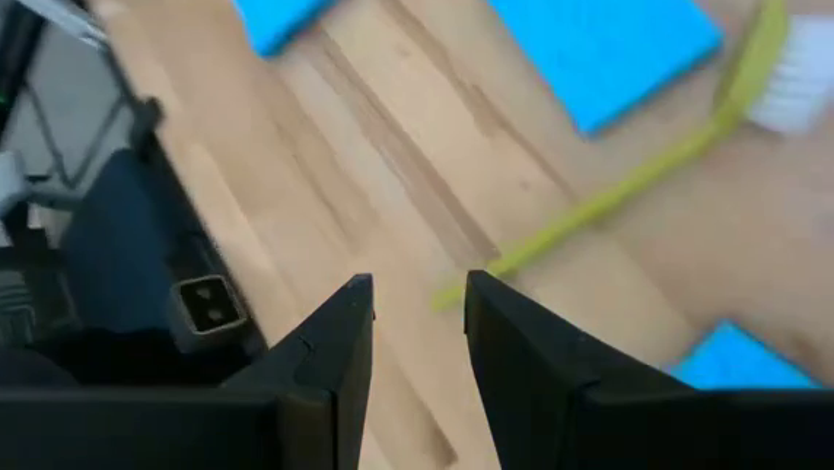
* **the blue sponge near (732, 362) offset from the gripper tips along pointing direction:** 5.2 centimetres
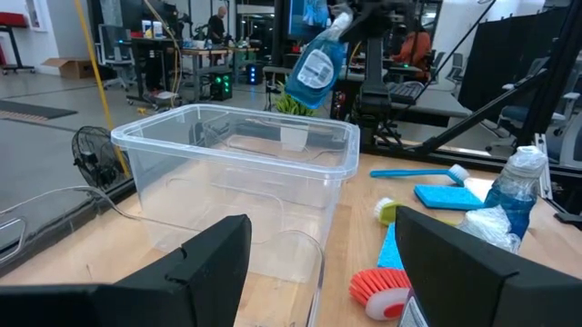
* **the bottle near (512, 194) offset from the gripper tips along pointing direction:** 18.4 centimetres
